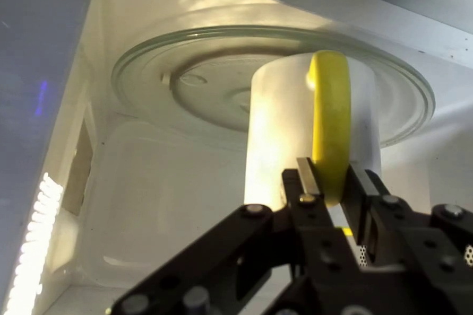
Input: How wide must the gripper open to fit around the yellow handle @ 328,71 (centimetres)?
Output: 1.6cm.
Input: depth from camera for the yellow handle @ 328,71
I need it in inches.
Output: 6.5in.
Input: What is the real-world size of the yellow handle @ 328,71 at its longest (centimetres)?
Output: 7.3cm.
